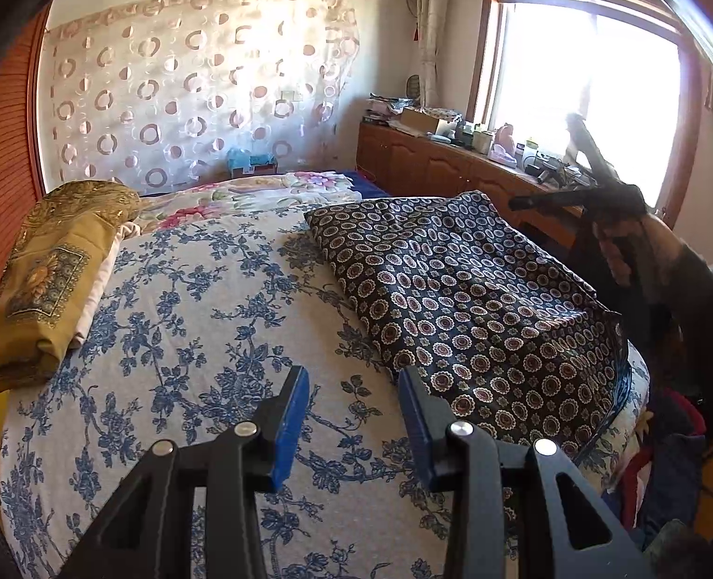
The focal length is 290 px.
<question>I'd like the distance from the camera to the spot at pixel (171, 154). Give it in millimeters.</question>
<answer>1482</answer>
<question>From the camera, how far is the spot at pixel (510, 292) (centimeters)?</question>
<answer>27.4</answer>
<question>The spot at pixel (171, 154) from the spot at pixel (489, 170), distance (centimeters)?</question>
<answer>194.8</answer>
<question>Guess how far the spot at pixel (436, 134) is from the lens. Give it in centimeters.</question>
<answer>156.8</answer>
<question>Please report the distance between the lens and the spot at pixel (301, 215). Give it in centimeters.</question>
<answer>38.3</answer>
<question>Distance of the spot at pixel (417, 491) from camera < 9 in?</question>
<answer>yes</answer>
